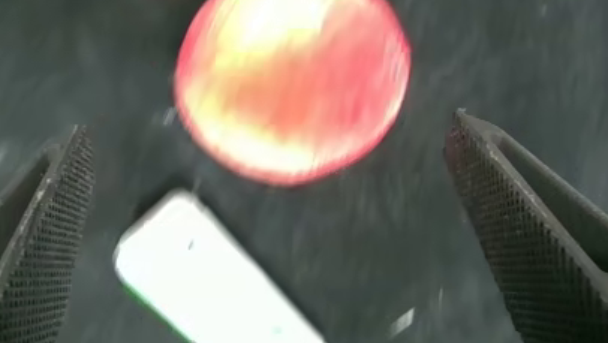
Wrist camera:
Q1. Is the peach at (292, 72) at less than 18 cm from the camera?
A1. yep

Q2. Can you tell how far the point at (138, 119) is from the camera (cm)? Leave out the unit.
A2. 17.3

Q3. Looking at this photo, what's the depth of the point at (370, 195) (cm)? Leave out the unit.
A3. 24.4

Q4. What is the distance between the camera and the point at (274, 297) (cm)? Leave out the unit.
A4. 22.0

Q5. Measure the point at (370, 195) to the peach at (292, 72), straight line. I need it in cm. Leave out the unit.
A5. 12.1

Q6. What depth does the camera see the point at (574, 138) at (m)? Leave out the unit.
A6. 0.315

